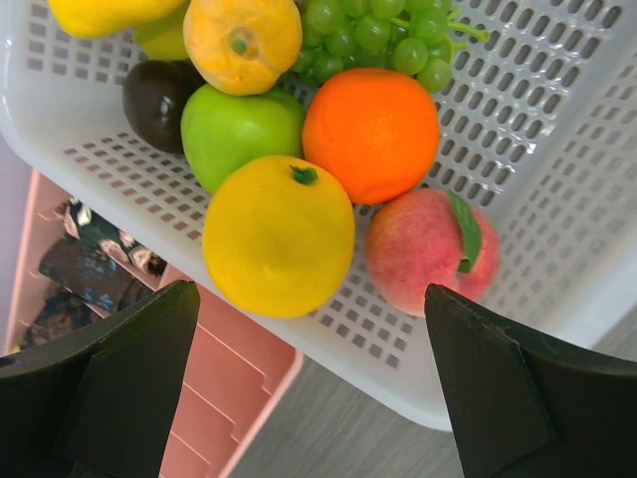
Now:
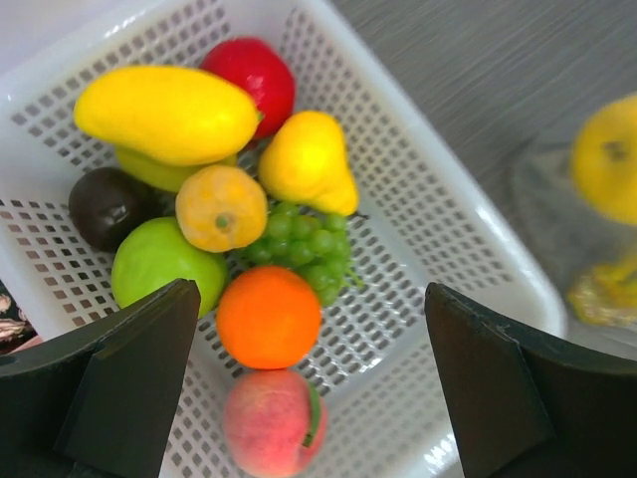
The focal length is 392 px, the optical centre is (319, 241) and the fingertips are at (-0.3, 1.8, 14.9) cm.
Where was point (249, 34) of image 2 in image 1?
out of view
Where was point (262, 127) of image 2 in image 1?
out of view
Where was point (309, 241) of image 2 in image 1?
[372, 12]
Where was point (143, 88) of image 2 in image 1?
out of view
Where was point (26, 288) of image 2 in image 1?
[136, 224]
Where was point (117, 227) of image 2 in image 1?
[172, 120]
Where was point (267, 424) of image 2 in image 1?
[403, 252]
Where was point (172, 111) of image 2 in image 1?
out of view
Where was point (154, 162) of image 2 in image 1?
[156, 26]
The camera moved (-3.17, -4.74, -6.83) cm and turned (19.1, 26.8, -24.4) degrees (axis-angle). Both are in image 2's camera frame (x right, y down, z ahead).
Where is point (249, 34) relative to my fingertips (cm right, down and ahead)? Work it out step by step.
Match in image 1: out of view, so can't triangulate
Depth by eye ≈ 30.1 cm
Right of the camera = (x − centre x) × depth / focal length = (249 − 319) × 30.1 / 392 = -5.4 cm
Down from the camera = (y − centre y) × depth / focal length = (34 − 241) × 30.1 / 392 = -15.9 cm
Offset = (right, down, depth) − fingertips = (-5.4, -15.9, 30.1) − (-0.3, 1.8, 14.9) = (-5.1, -17.7, 15.2) cm
Between the fingers? no
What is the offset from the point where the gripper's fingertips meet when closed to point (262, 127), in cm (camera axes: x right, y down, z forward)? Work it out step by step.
Match in image 1: out of view, so can't triangulate
Depth by eye ≈ 29.1 cm
Right of the camera = (x − centre x) × depth / focal length = (262 − 319) × 29.1 / 392 = -4.2 cm
Down from the camera = (y − centre y) × depth / focal length = (127 − 241) × 29.1 / 392 = -8.5 cm
Offset = (right, down, depth) − fingertips = (-4.2, -8.5, 29.1) − (-0.3, 1.8, 14.9) = (-3.9, -10.3, 14.2) cm
Between the fingers? no
